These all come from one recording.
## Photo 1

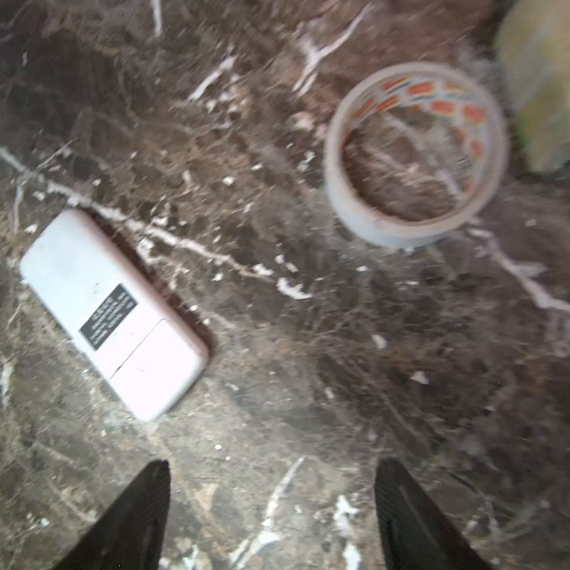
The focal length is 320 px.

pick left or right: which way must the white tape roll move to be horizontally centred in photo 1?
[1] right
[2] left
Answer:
2
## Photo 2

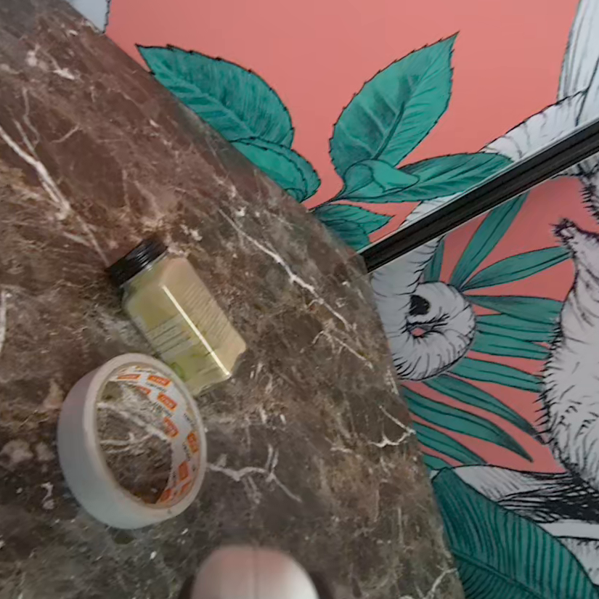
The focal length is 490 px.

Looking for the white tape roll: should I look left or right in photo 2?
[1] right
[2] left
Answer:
2
